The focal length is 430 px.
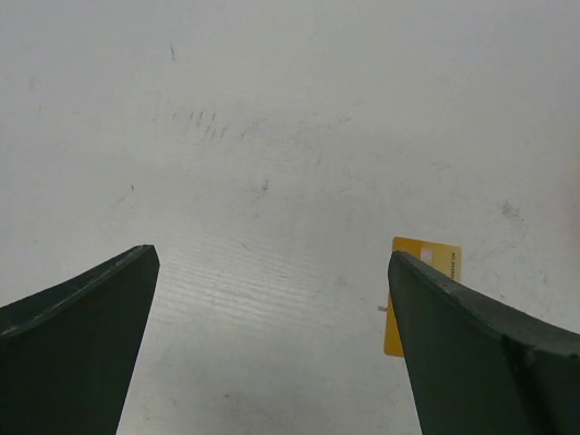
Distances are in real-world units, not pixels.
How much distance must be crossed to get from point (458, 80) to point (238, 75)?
185 millimetres

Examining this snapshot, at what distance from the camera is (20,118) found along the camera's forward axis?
0.314m

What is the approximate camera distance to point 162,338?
28.8 cm

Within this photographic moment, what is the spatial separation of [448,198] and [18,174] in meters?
0.320

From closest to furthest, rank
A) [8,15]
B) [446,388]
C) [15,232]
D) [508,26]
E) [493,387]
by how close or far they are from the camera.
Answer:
[493,387] < [446,388] < [15,232] < [8,15] < [508,26]

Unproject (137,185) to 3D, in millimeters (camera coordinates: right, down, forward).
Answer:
(-110, -24, 311)

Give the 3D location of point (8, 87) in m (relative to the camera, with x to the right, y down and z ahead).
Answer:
(-0.213, -0.098, 0.318)

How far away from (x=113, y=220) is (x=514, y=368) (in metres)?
0.285

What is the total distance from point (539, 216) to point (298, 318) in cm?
20.8

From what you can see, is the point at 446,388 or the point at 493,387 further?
the point at 446,388

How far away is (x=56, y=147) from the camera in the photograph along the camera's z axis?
311 millimetres

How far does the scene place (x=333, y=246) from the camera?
1.038 ft

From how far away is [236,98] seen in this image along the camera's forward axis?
336 mm

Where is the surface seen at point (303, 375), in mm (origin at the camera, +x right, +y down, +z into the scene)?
(9, 106, 293)

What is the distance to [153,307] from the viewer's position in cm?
29.2

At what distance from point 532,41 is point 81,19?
1.268ft

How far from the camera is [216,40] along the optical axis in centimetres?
34.7

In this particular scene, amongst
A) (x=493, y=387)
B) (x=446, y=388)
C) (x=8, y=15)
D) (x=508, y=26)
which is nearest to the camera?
(x=493, y=387)

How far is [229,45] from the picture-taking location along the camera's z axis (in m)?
0.347

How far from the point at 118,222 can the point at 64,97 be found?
108 mm

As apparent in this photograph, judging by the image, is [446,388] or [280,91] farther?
[280,91]

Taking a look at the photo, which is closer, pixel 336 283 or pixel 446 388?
pixel 446 388

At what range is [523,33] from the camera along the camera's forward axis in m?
0.383
